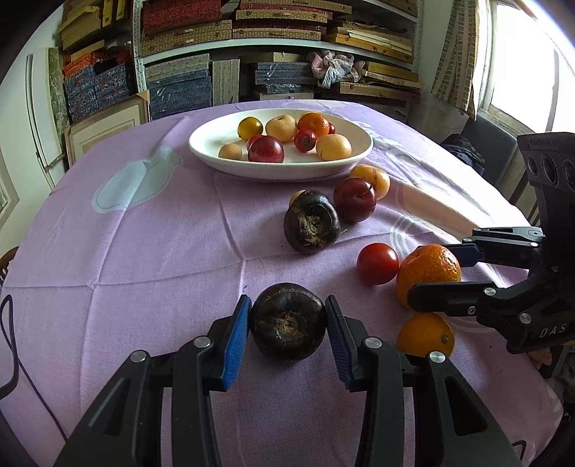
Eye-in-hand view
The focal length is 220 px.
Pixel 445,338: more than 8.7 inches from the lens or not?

nope

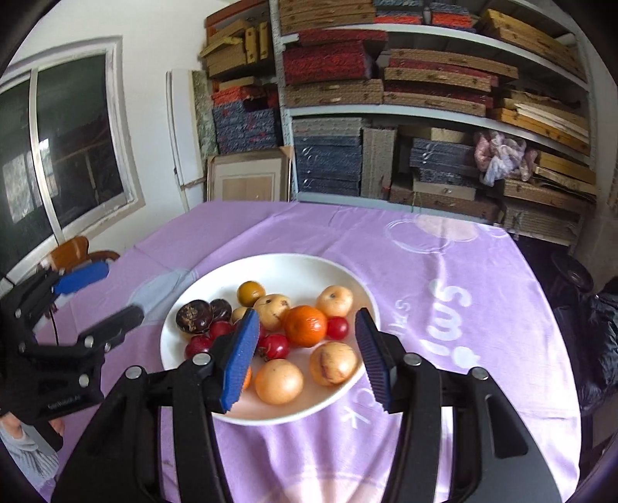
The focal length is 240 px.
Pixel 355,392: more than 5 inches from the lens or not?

yep

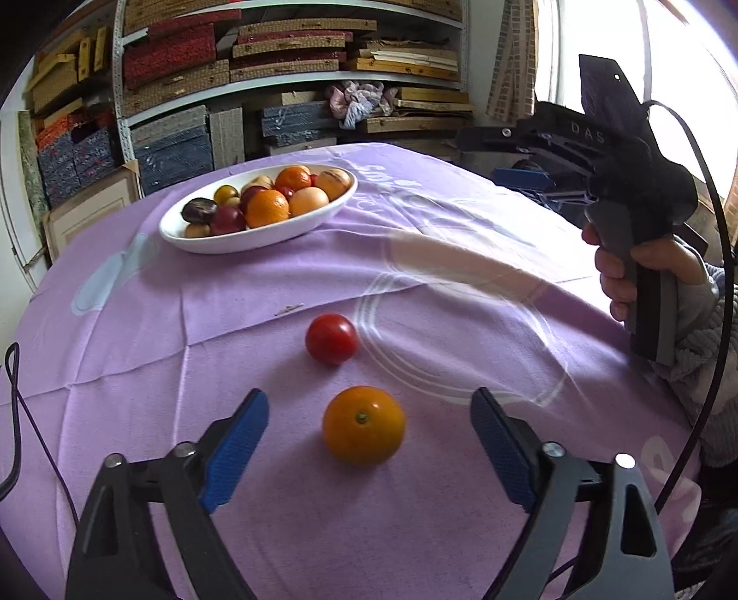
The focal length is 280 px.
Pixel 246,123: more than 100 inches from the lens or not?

nope

